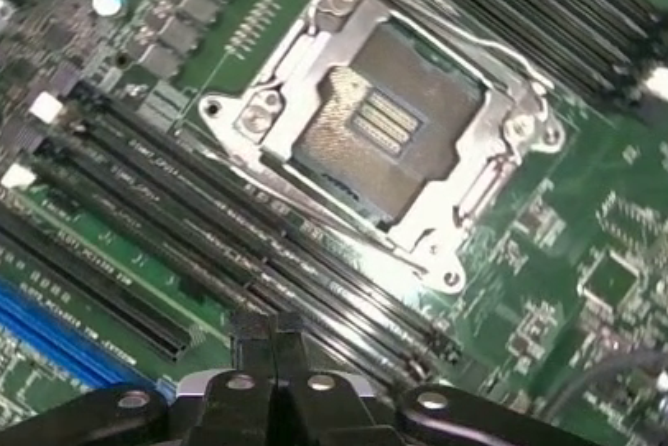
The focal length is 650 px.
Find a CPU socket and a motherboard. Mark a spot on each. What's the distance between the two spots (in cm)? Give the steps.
CPU socket: pixel (385, 120), depth ≈ 20.8 cm
Motherboard: pixel (239, 38), depth ≈ 20.7 cm
Gap across the image ≈ 5.4 cm
Depth gap = 20.8 - 20.7 = 0.1 cm
Total distance = √(gap across the image² + depth gap²) = √(5.4² + 0.1²) = 5.4 cm
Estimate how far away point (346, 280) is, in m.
0.209
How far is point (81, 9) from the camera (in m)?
0.206
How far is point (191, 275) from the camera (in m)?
0.205
